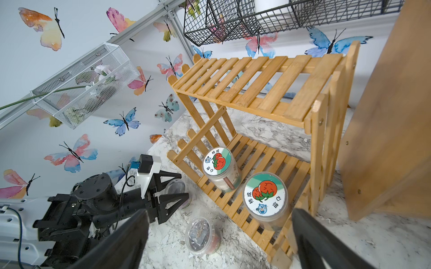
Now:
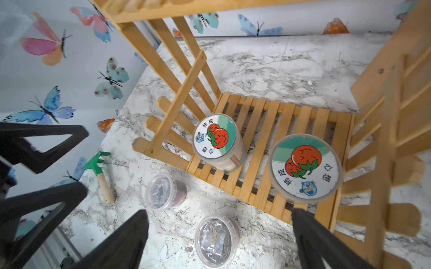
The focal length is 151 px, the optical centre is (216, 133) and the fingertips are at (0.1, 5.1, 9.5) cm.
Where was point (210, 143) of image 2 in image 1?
[212, 165]
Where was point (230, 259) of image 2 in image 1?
[205, 250]
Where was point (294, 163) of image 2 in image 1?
[258, 190]
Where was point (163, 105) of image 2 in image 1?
[190, 134]
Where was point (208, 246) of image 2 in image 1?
[194, 237]
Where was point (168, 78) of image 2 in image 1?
[197, 118]
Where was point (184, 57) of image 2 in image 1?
[210, 108]
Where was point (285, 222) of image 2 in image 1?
[256, 243]
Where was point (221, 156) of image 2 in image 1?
[217, 175]
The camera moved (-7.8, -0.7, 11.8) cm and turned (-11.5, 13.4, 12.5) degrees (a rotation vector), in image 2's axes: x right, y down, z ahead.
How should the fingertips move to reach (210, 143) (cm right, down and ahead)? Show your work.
Match in image 1: (212, 165)
Lens distortion: small
Without the rotation = (212, 165) rotated by (11.5, -13.4, -12.5) degrees = (180, 139)
Disparity in x = 180 − 210 = -30 px
Pixels from centre = 180 − 216 = -36 px
Depth = (focal length × move right − pixels from centre × move ahead) / disparity = (151 × (-7.8) − (-36) × 11.8) / (-30) = (-1177.8 − (-424.8)) / (-30) = -753 / (-30) = 25.1 cm
Right of the camera = (x − centre x) × depth / focal length = (210 − 216) × 25.1 / 151 = -1.0 cm
Down from the camera = (y − centre y) × depth / focal length = (143 − 133) × 25.1 / 151 = 1.7 cm
From the fingertips = (right, down, depth) − fingertips = (-1.0, 1.7, 25.1) − (0.1, 5.1, 9.5) = (-1.1, -3.4, 15.6) cm
Between the fingers? no
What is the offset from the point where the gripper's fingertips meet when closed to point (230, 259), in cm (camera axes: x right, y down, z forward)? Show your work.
Match in image 1: (205, 250)
Lens distortion: small
Without the rotation = (205, 250) rotated by (11.5, -13.4, -12.5) degrees = (193, 213)
Disparity in y = 213 − 259 = -46 px
Pixels from centre = 213 − 133 = 80 px
Depth = (focal length × move down − pixels from centre × move ahead) / disparity = (151 × (-0.7) − 80 × 11.8) / (-46) = (-105.7 − 944) / (-46) = -1049.7 / (-46) = 22.8 cm
Right of the camera ≈ 2.1 cm
Down from the camera ≈ 17.8 cm
From the fingertips = (right, down, depth) − fingertips = (2.1, 17.8, 22.8) − (0.1, 5.1, 9.5) = (2.0, 12.7, 13.3) cm
Between the fingers? no
